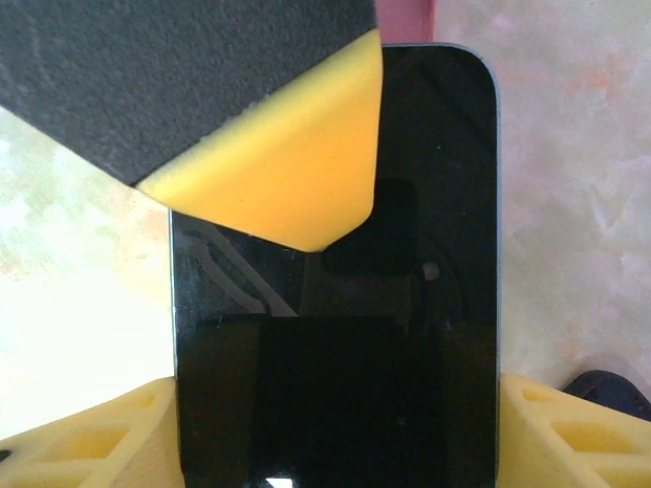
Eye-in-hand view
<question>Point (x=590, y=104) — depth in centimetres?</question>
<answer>18.2 centimeters</answer>
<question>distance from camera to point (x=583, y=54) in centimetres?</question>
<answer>18.3 centimeters</answer>
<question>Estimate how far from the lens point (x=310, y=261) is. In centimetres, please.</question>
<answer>8.6 centimeters</answer>
